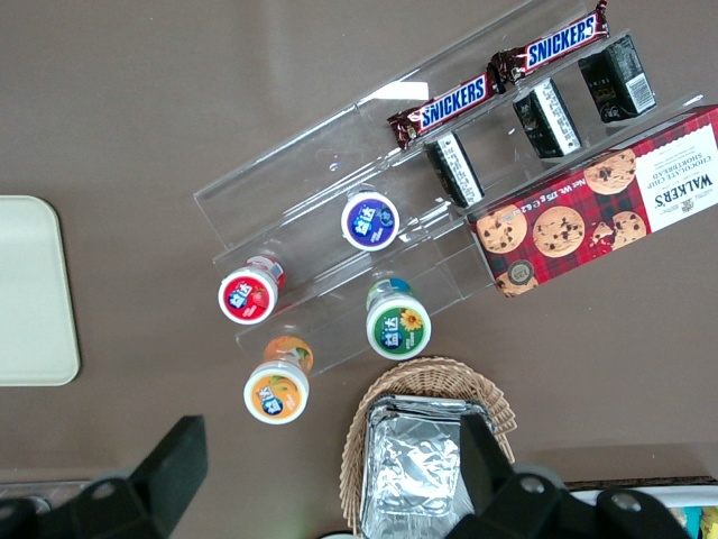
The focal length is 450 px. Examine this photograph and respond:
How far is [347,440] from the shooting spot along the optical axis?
0.609 meters

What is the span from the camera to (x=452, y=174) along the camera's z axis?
42.6 centimetres

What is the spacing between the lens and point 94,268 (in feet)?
1.941

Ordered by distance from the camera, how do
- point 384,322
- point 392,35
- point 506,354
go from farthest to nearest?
point 506,354
point 392,35
point 384,322

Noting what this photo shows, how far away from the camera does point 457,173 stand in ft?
1.383

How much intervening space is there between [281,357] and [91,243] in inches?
13.58

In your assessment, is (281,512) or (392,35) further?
(281,512)

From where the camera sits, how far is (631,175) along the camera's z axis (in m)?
0.380

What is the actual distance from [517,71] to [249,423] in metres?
0.555

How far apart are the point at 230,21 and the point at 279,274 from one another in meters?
0.312

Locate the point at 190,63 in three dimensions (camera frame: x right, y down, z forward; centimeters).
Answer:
(-21.3, -24.6, 54.4)

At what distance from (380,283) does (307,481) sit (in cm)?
38.2

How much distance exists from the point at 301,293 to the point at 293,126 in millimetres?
214

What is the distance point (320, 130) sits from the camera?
1.822 feet

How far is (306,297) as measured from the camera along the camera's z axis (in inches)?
23.16

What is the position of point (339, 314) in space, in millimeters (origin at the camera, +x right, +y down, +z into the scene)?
(-35, 65, 597)

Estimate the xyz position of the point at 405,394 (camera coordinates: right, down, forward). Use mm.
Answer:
(55, 179, 618)

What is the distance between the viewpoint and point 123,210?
0.577 meters

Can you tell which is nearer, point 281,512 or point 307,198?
point 307,198

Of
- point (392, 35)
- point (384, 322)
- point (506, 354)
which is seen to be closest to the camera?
point (384, 322)

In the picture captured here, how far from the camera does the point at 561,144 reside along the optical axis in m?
0.407

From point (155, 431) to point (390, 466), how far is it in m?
0.341
